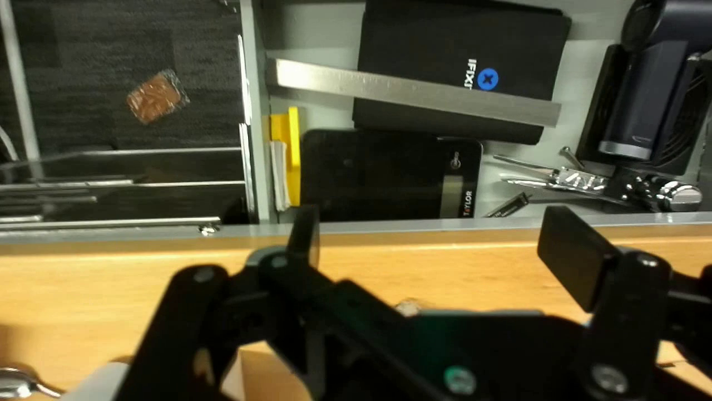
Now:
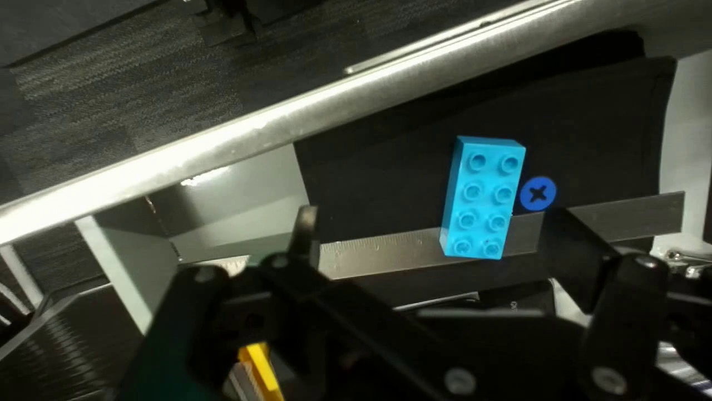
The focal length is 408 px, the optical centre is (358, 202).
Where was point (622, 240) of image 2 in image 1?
[525, 123]
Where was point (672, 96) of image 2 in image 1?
[571, 48]
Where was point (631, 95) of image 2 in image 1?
[549, 36]
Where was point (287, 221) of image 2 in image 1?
[337, 52]
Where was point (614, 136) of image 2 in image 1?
[535, 57]
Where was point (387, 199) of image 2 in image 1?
[402, 51]
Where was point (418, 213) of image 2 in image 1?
[417, 66]
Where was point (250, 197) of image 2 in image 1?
[320, 29]
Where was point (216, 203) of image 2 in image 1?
[299, 25]
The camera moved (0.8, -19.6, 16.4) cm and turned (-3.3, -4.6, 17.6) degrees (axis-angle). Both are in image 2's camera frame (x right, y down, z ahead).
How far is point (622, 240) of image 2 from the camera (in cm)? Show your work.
Match in image 1: (525, 123)
Lens distortion: small
With the camera's turn undone = (525, 123) rotated by (3.3, 4.6, -17.6) degrees = (530, 41)
Disparity in y = 41 - 240 = -199 px
Pixels from centre = 41 - 202 = -161 px
Depth = (focal length * move down - pixels from centre * move ahead) / disparity = (408 * (-19.6) - (-161) * 16.4) / (-199) = (-7996.8 - (-2640.4)) / (-199) = -5356.4 / (-199) = 26.9 cm
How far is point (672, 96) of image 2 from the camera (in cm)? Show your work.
Match in image 1: (571, 48)
Lens distortion: small
With the camera's turn undone = (571, 48) rotated by (3.3, 4.6, -17.6) degrees = (555, -54)
Disparity in y = -54 - 96 = -150 px
Pixels from centre = -54 - 202 = -256 px
Depth = (focal length * move down - pixels from centre * move ahead) / disparity = (408 * (-19.6) - (-256) * 16.4) / (-150) = (-7996.8 - (-4198.4)) / (-150) = -3798.4 / (-150) = 25.3 cm
